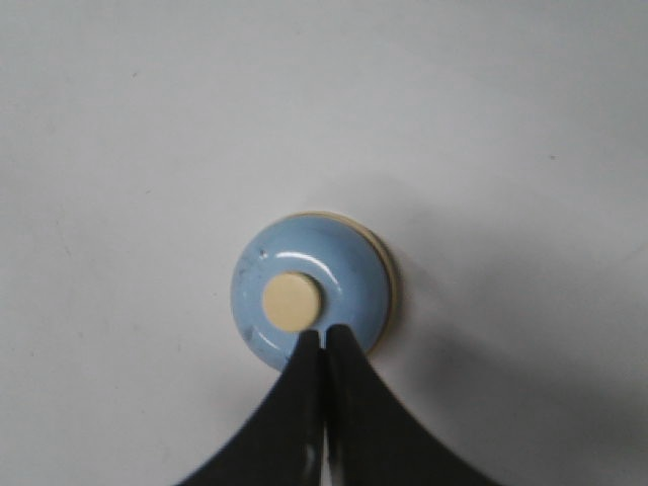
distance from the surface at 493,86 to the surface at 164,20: 14.8 centimetres
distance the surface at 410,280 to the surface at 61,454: 17.4 centimetres
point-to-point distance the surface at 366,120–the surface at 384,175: 2.5 centimetres
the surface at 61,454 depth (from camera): 22.5 centimetres
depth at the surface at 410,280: 20.4 centimetres
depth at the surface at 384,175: 20.8 centimetres
